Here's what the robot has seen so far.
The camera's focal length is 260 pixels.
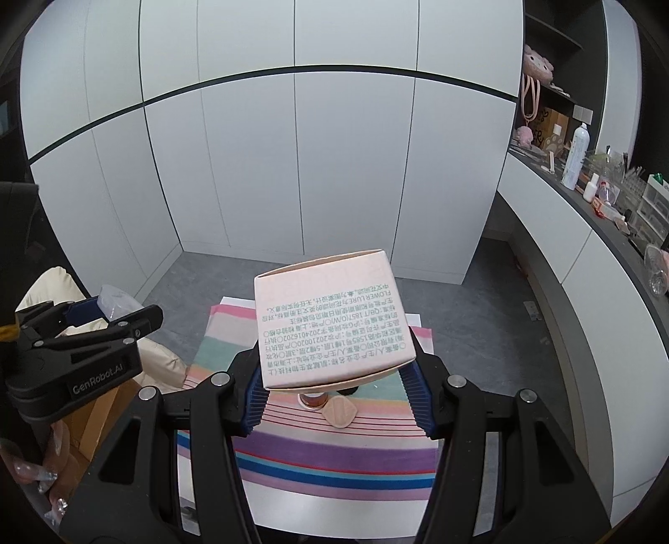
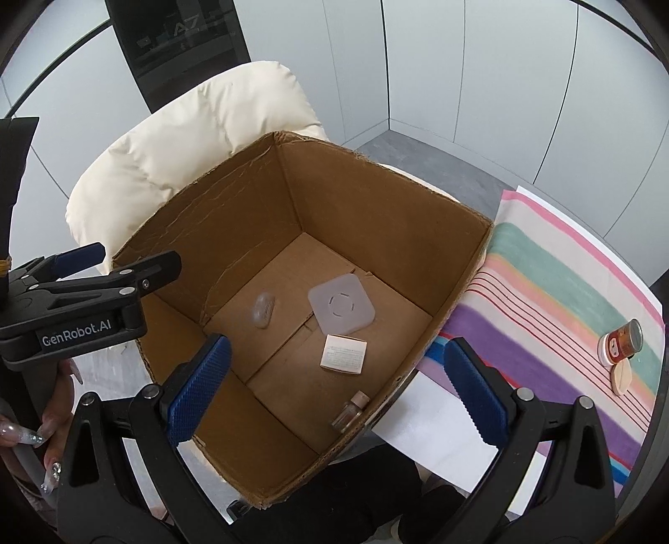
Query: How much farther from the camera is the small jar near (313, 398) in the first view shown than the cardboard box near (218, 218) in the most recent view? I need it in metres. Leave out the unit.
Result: 0.09
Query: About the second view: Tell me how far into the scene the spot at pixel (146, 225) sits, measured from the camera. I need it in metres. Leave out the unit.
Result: 0.24
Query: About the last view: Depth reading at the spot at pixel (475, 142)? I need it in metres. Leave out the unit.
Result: 1.04
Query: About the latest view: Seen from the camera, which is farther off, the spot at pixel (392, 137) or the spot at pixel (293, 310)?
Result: spot at pixel (392, 137)
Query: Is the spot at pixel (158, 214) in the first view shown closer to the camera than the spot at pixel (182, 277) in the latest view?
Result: no
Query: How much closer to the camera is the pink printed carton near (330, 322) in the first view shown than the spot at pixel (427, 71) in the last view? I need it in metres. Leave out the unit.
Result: 0.85
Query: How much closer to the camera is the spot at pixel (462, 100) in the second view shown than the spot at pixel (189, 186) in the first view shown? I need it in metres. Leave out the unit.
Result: 0.32
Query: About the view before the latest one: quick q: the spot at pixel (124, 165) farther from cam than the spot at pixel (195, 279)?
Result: no
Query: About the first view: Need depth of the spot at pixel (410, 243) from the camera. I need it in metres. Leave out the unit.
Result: 1.25
